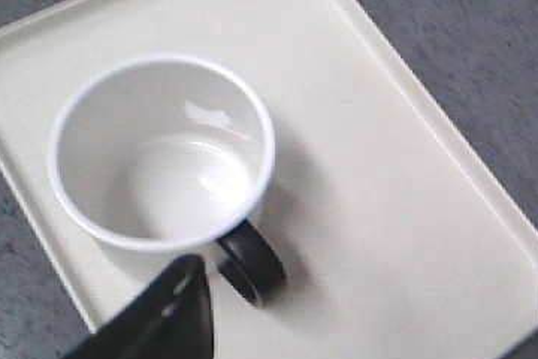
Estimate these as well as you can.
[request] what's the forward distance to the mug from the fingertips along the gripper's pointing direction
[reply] Close to 27.6 cm.
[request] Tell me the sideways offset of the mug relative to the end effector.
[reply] Approximately 12.2 cm left.
